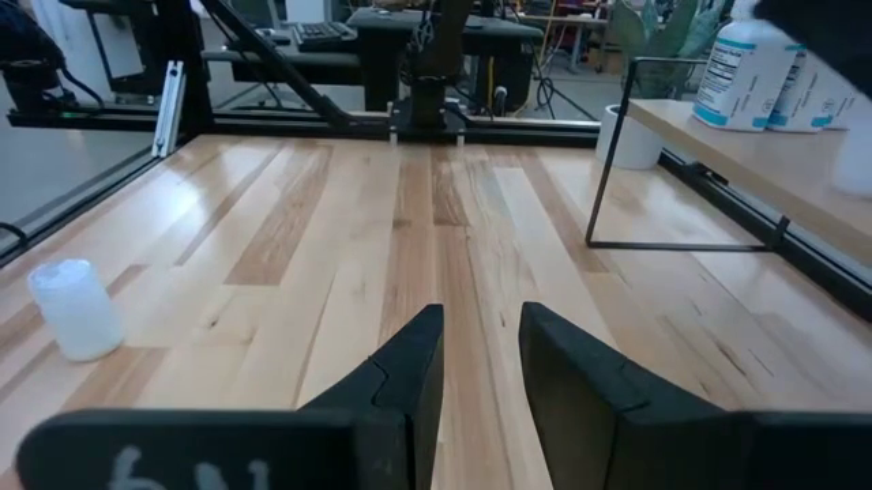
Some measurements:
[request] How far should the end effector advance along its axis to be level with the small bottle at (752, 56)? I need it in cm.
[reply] Approx. 21.1cm.
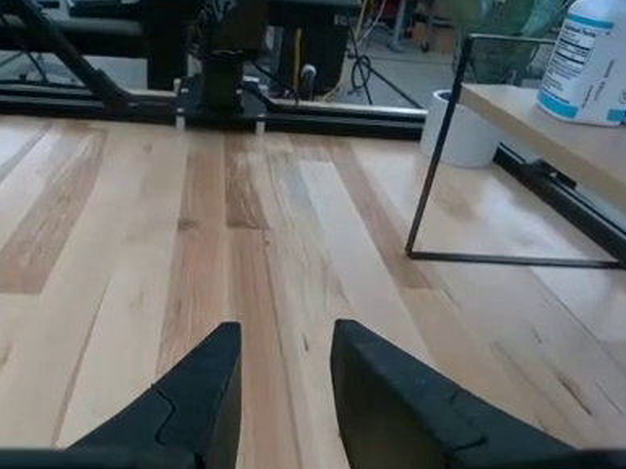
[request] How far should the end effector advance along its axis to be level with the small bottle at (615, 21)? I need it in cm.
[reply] Approx. 21.0cm.
